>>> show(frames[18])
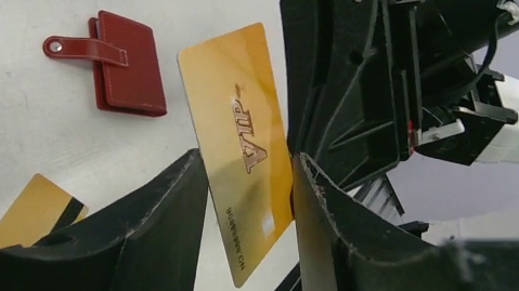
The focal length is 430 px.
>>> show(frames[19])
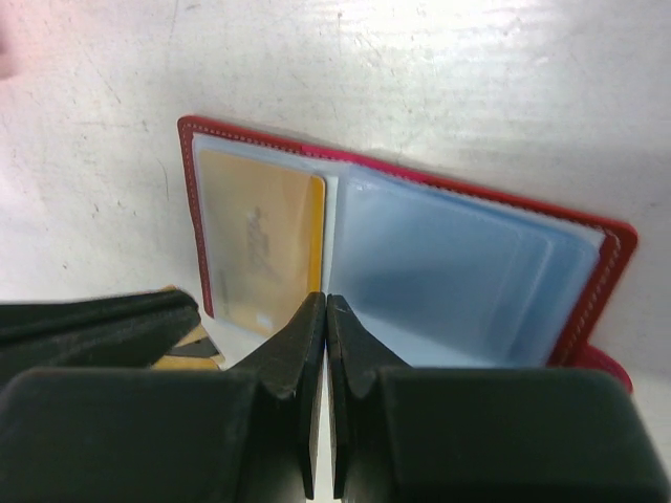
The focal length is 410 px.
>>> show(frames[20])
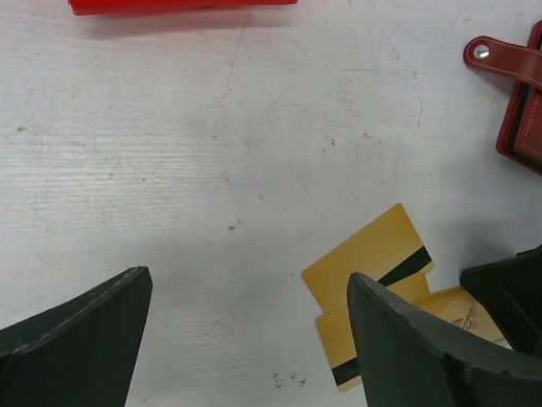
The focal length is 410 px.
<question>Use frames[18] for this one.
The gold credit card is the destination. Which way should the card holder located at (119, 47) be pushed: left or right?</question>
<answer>right</answer>
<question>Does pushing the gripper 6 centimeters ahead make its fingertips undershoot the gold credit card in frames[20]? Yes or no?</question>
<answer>Yes</answer>
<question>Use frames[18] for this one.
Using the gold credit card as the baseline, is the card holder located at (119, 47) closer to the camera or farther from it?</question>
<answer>farther</answer>
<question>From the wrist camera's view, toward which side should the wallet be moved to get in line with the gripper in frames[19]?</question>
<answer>left</answer>
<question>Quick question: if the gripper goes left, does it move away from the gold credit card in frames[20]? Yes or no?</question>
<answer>Yes</answer>
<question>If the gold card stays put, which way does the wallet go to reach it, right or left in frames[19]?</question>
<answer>left</answer>
